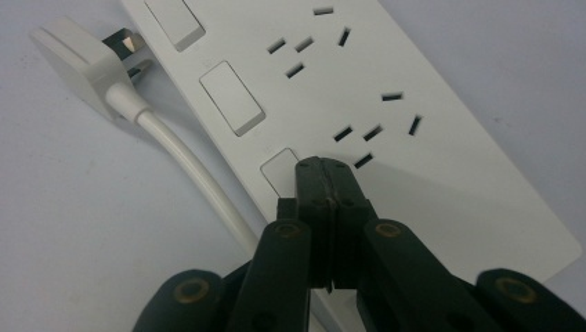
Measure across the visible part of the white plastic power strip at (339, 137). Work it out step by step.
Physical size ≈ 8.4 cm
Edge pixels: (259, 204), (429, 63)
Size in pixels = sqrt((429 - 259)^2 + (204 - 63)^2) = 221 px
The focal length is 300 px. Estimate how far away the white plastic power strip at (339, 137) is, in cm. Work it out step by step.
Distance = focal length * physical size / size in pixels = 300 * 8.4 / 221 = 11.4 cm
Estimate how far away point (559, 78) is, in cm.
13.2
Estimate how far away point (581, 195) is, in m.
0.127
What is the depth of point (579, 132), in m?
0.129
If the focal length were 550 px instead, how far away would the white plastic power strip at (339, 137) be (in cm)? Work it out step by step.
Distance = focal length * physical size / size in pixels = 550 * 8.4 / 221 = 20.9 cm
